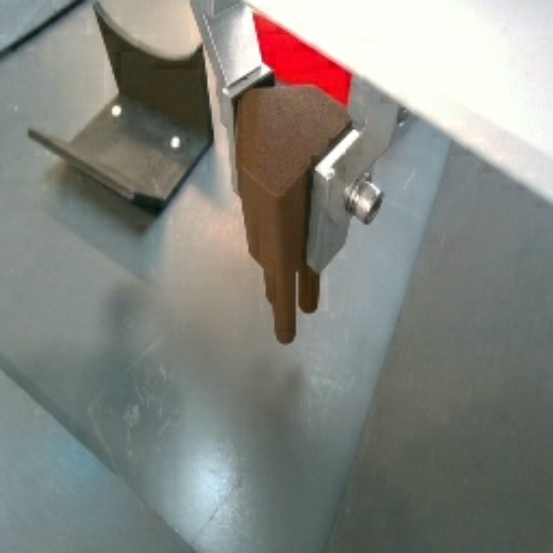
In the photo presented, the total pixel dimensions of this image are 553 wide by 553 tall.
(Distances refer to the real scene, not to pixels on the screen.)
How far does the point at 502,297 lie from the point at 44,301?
1.036 feet

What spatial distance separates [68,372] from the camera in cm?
23.5

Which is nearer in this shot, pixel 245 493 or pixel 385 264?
pixel 245 493

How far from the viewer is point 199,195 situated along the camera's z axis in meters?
0.305

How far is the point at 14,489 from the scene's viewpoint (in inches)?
6.65

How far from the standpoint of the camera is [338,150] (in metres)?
0.112

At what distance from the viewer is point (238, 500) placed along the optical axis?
20.1 centimetres

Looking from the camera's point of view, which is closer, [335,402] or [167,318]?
[335,402]

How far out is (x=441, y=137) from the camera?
1.110 feet

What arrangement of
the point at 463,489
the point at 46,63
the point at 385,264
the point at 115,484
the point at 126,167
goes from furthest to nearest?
the point at 46,63, the point at 126,167, the point at 385,264, the point at 115,484, the point at 463,489

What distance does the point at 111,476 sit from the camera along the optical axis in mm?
195

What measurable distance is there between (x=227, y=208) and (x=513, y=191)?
0.217 m

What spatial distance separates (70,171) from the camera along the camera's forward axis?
32.0 cm

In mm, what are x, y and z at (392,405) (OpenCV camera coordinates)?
(74, 59, 204)

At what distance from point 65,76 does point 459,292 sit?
43.6 centimetres

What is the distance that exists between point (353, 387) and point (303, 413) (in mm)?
37

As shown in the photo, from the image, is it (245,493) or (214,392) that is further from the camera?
(214,392)

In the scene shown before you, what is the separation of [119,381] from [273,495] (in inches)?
4.68

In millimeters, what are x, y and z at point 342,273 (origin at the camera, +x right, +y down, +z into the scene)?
(58, -2, 270)

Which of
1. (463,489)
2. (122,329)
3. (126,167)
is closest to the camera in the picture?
(463,489)

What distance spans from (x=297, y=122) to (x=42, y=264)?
0.252 m

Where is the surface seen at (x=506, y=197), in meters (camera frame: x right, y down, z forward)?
(0.164, -0.041, 0.232)

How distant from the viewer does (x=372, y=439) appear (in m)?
0.200
